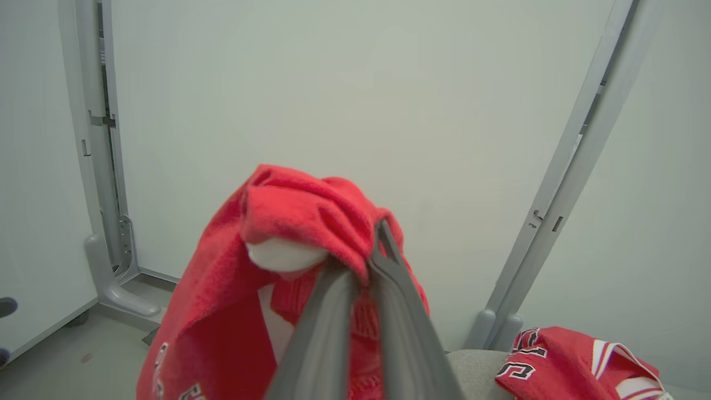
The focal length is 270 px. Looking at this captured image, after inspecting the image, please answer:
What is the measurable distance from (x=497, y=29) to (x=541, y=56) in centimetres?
9.3

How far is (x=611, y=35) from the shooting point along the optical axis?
43.8cm

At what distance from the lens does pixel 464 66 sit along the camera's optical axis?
0.487 metres

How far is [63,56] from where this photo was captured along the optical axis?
0.458 meters

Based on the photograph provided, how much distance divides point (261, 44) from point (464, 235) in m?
0.572

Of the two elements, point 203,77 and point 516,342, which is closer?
point 516,342

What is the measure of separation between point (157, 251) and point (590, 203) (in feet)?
3.442

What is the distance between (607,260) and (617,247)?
0.035m

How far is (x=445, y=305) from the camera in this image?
656mm

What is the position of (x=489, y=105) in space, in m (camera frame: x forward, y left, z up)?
(0.505, -0.252, 0.177)

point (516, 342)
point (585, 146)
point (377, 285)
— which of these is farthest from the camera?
point (585, 146)

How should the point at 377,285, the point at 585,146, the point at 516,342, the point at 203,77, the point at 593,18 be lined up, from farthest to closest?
1. the point at 203,77
2. the point at 585,146
3. the point at 593,18
4. the point at 516,342
5. the point at 377,285

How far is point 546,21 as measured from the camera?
0.445 metres

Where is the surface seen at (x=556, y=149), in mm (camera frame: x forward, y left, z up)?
(515, -389, 97)

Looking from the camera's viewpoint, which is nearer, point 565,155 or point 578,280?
point 565,155

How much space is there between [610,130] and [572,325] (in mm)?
447

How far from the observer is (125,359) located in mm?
599

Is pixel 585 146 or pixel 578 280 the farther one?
pixel 578 280

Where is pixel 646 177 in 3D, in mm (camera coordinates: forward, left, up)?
(498, -564, 43)

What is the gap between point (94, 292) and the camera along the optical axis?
0.627m

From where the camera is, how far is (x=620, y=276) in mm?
567

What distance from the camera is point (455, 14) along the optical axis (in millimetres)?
459

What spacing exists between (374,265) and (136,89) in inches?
29.95
